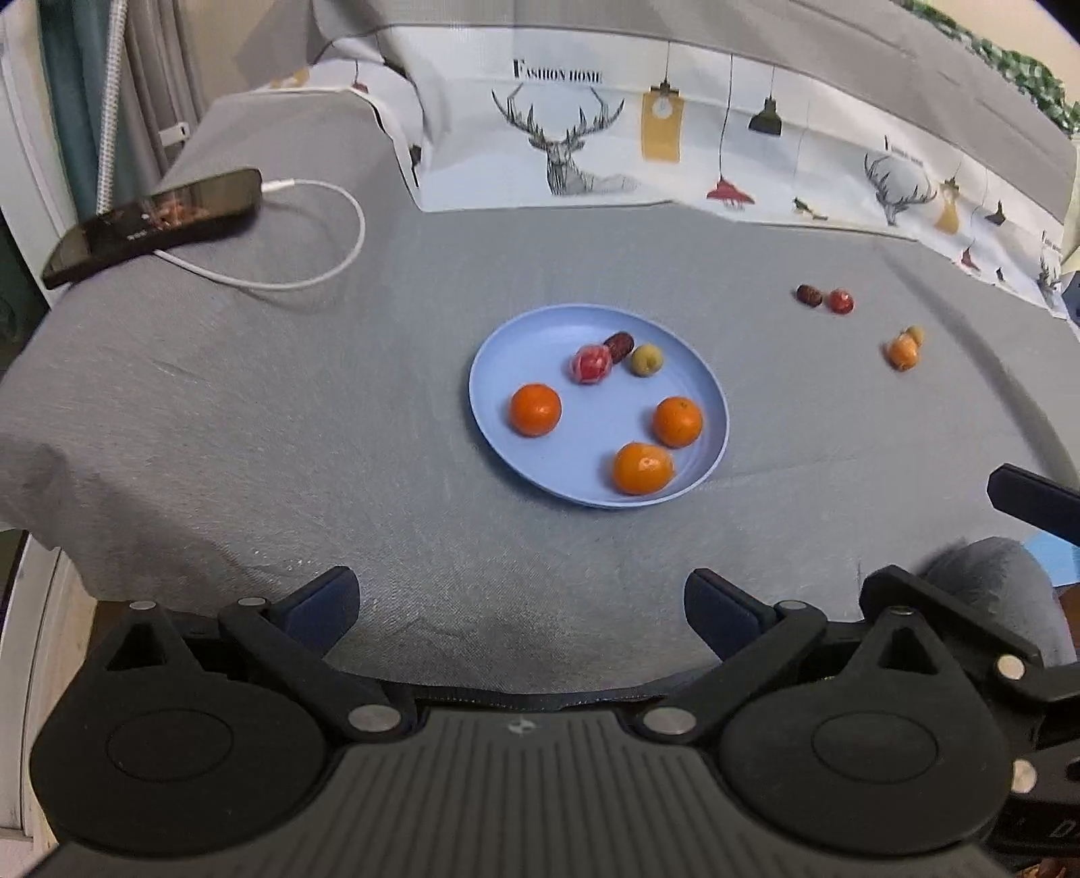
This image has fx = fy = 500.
In reality, the blue plate at column 605, row 416 is 7.8 inches wide.
Between the red fruit at column 590, row 364 and the black phone, the more distant from the lens is the red fruit.
